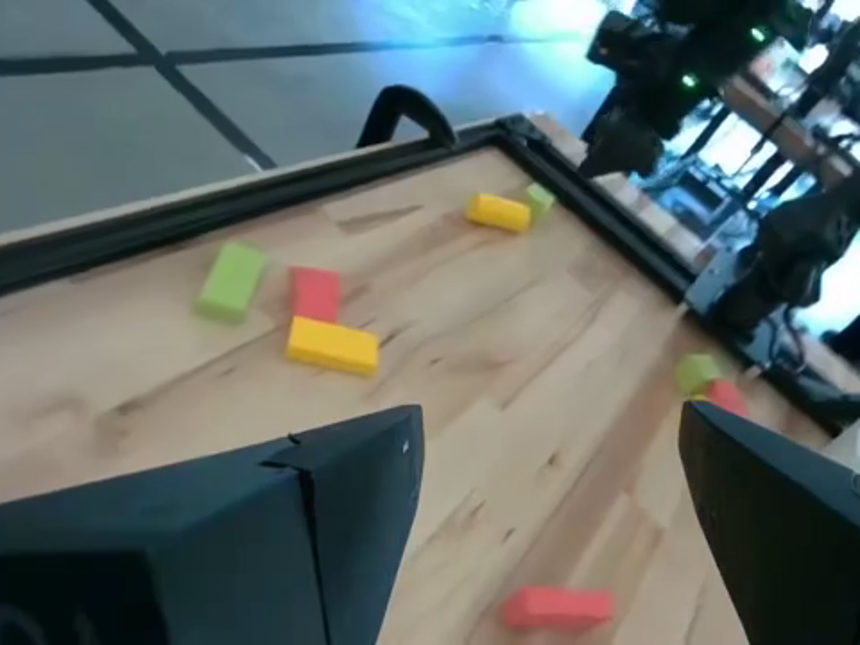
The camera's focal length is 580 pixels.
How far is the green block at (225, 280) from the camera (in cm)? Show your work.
True size ~ 3.1 cm
Endpoints: (209, 274), (254, 291)
Size in pixels = sqrt((254 - 209)**2 + (291 - 274)**2) = 48 px
Depth = focal length * true size / size in pixels = 580 * 3.1 / 48 = 37.5 cm
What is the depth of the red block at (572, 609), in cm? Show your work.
True size ~ 6.7 cm
Endpoints: (502, 609), (611, 609)
Size in pixels = 611 - 502 = 109 px
Depth = focal length * true size / size in pixels = 580 * 6.7 / 109 = 35.7 cm
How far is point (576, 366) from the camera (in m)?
0.531
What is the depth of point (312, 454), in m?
0.072
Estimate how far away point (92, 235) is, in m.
0.367
